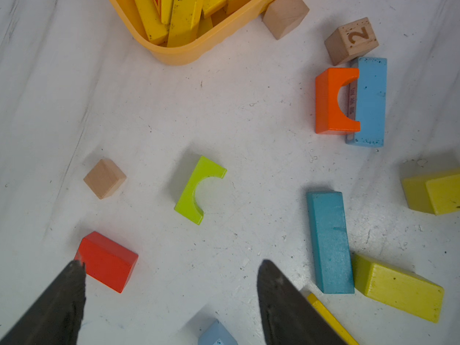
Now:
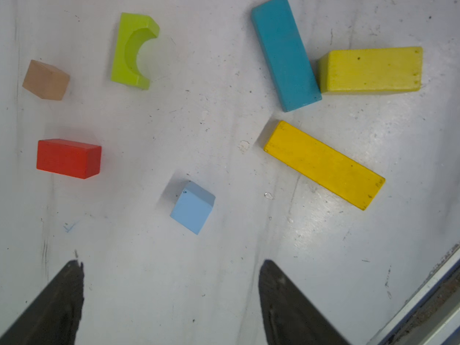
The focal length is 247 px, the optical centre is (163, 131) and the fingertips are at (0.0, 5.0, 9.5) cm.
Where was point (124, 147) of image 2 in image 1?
[161, 264]
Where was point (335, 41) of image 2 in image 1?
[370, 241]
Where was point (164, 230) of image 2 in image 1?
out of view
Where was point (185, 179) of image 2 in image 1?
[213, 317]
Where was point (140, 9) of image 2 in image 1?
[211, 146]
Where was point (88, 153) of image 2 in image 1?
[127, 265]
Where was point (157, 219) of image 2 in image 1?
out of view
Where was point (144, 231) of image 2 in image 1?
out of view
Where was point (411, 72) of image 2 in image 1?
[432, 307]
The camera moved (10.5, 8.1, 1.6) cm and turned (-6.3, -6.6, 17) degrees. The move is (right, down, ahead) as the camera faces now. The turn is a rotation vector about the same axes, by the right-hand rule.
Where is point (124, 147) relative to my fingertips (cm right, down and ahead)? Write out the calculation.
Same point in image 1: (161, 264)
Lens distortion: small
Corrected for the turn = (161, 264) rotated by (6.3, 6.6, -17) degrees = (222, 224)
Disparity in x = 222 − 124 = 98 px
Pixels from centre = 222 − 163 = 59 px
Depth = (focal length × move right − pixels from centre × move ahead) ÷ disparity = (247 × 10.5 − 59 × 1.6) ÷ 98 = (2593.5 − 94.4) ÷ 98 = 2499.1 ÷ 98 = 25.5 cm
Right of the camera = (x − centre x) × depth ÷ focal length = (124 − 163) × 25.5 ÷ 247 = -4.0 cm
Down from the camera = (y − centre y) × depth ÷ focal length = (147 − 131) × 25.5 ÷ 247 = 1.7 cm
Offset = (right, down, depth) − fingertips = (-4.0, 1.7, 25.5) − (0.0, 5.0, 9.5) = (-4.0, -3.3, 16.0) cm
If I closed now, would that point be between the fingertips? no
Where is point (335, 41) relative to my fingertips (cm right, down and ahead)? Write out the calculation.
Same point in image 1: (370, 241)
Lens distortion: small, but non-square pixels can throw off triangulation
Depth ≈ 21.0 cm
Right of the camera ≈ 14.6 cm
Down from the camera ≈ -7.2 cm
Offset = (right, down, depth) − fingertips = (14.6, -7.2, 21.0) − (0.0, 5.0, 9.5) = (14.6, -12.2, 11.5) cm
If I closed now, would that point be between the fingertips? no
